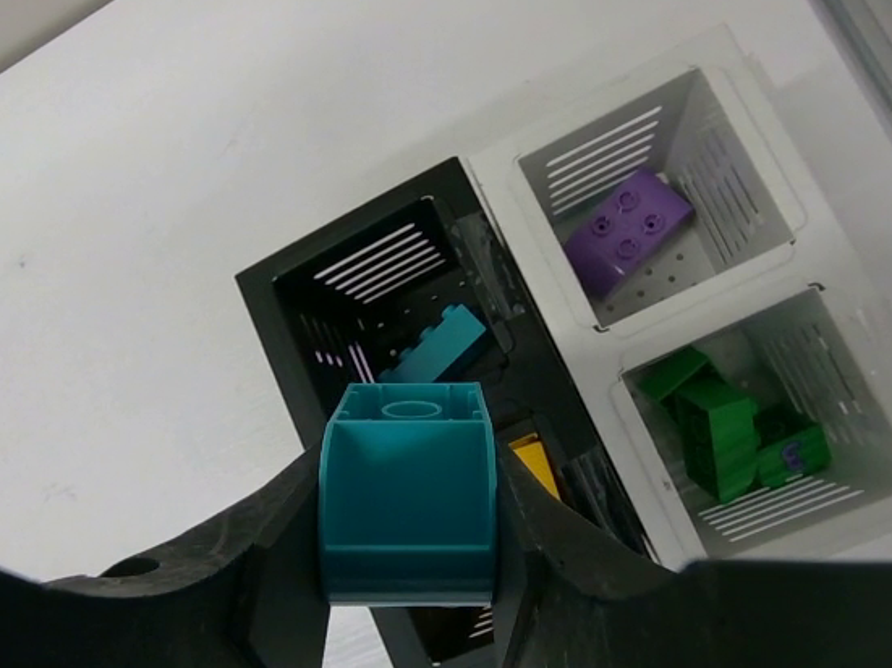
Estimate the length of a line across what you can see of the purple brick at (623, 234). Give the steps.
True span ~ 3.3 cm
Opposite edges: (596, 209), (648, 257)
Apparent span = sqrt((648 - 596)**2 + (257 - 209)**2) = 71 px
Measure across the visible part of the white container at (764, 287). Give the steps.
True span ~ 10.5 cm
Opposite edges: (580, 390), (857, 256)
Apparent span = sqrt((857 - 580)**2 + (390 - 256)**2) = 308 px
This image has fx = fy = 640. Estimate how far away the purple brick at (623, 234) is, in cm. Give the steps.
Depth = focal length * true span / apparent span = 640 * 3.3 / 71 = 29.7 cm
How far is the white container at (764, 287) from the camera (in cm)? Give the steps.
Depth = focal length * true span / apparent span = 640 * 10.5 / 308 = 21.8 cm
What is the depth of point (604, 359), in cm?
23.3
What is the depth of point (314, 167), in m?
0.41
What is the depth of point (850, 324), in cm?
21.5
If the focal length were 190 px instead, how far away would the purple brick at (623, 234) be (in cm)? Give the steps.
Depth = focal length * true span / apparent span = 190 * 3.3 / 71 = 8.8 cm
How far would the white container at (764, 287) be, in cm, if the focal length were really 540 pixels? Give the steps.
Depth = focal length * true span / apparent span = 540 * 10.5 / 308 = 18.4 cm
